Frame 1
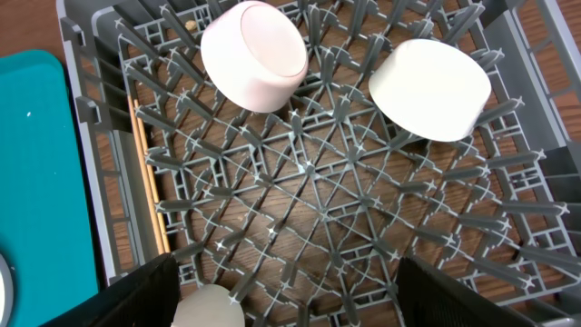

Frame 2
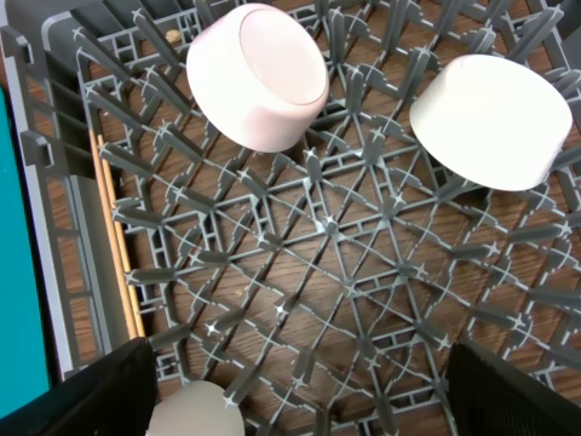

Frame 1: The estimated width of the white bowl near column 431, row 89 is 0.103m.
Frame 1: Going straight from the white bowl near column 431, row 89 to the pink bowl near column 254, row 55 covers 0.167m.
